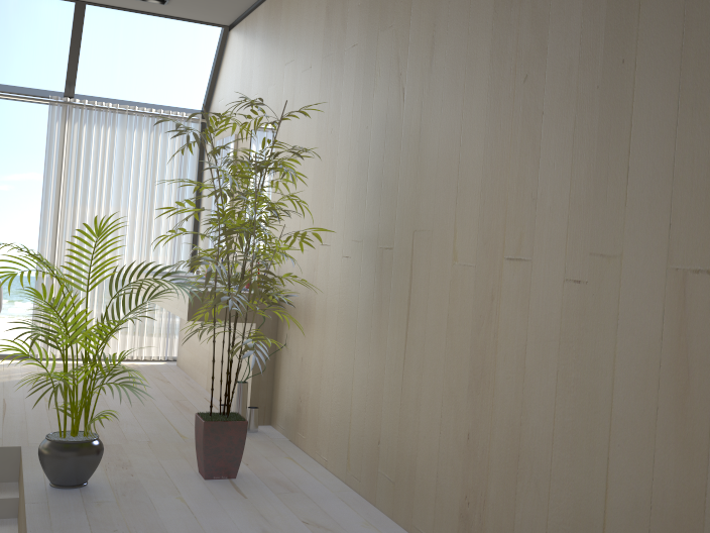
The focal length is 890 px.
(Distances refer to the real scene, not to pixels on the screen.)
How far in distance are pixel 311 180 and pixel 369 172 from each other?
2.85 ft

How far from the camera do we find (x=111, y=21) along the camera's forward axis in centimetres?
1712

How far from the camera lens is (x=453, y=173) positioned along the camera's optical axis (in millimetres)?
3307

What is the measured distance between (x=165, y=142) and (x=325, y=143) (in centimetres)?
313

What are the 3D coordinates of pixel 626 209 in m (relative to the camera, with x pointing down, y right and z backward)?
(-0.15, 0.73, -2.34)

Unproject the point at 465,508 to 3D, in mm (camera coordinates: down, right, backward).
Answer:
(829, 381, -3076)

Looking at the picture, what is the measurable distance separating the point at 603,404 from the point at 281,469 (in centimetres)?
227

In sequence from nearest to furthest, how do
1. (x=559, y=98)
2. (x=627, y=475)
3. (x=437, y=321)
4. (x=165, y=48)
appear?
(x=627, y=475), (x=559, y=98), (x=437, y=321), (x=165, y=48)

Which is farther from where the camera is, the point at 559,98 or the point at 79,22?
the point at 79,22

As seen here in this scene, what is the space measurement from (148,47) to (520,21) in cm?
1542

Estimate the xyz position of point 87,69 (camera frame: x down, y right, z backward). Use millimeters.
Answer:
(-3715, -5022, -17065)

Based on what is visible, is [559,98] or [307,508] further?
[307,508]

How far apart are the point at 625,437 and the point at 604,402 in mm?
123

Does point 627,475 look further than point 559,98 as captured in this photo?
No

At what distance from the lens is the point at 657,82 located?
2.25m

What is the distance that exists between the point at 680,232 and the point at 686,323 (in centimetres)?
22

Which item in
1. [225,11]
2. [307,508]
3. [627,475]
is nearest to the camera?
[627,475]

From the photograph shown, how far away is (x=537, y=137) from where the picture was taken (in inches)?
109

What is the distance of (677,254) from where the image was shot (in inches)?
84.5

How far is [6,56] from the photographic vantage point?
16.7 metres

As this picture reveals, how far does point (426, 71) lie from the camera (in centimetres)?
359

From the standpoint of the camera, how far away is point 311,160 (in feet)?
16.2

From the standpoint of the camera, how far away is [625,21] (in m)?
2.38
